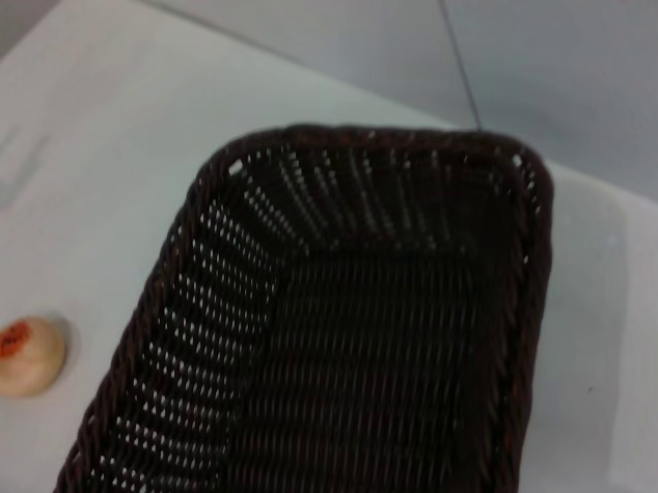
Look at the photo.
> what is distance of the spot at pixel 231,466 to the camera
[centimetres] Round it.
about 44 cm
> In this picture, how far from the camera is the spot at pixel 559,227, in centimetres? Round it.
about 46 cm
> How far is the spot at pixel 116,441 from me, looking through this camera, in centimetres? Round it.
about 39 cm
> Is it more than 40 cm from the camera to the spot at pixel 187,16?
yep
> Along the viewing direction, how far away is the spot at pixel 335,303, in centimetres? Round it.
about 47 cm
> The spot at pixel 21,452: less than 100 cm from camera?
yep
